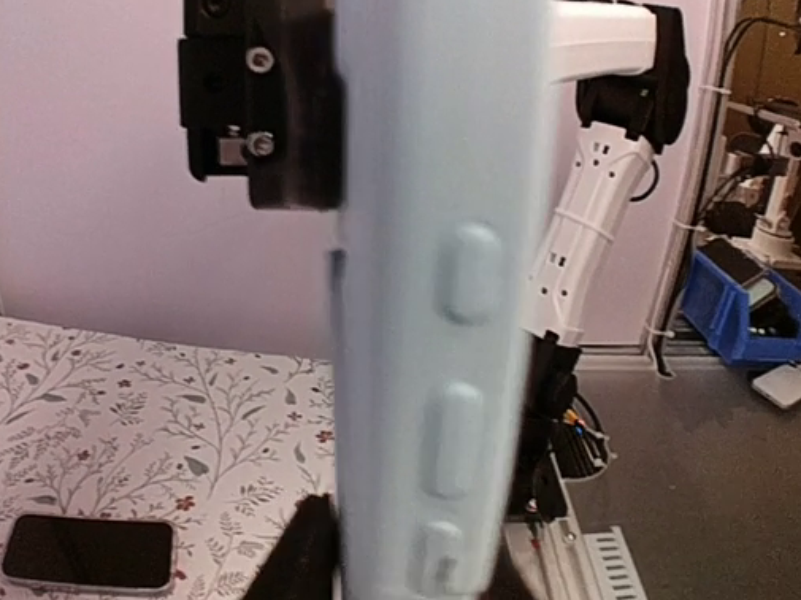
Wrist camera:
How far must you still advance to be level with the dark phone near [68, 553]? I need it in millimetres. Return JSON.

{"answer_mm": 129}

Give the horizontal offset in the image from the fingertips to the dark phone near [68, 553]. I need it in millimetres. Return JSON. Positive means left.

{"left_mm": 255}

